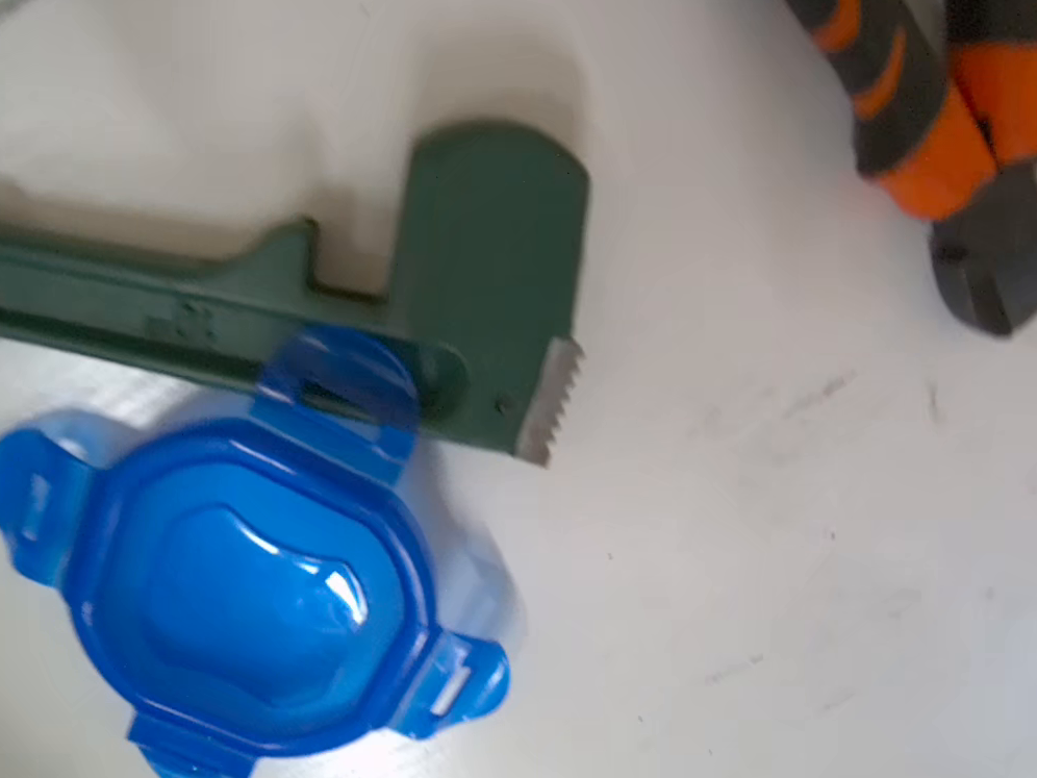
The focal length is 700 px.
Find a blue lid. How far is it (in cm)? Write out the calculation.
Position in the image: (232, 558)
Edges: (192, 426), (306, 754)
Size in the image = sqrt((306 - 192)**2 + (754 - 426)**2) = 347 px
True size ~ 8.0 cm
Distance from the camera = focal length * true size / size in the image = 700 * 8.0 / 347 = 16.1 cm
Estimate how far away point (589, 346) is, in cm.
16.4
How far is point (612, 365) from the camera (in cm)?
16.6
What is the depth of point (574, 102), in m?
0.14
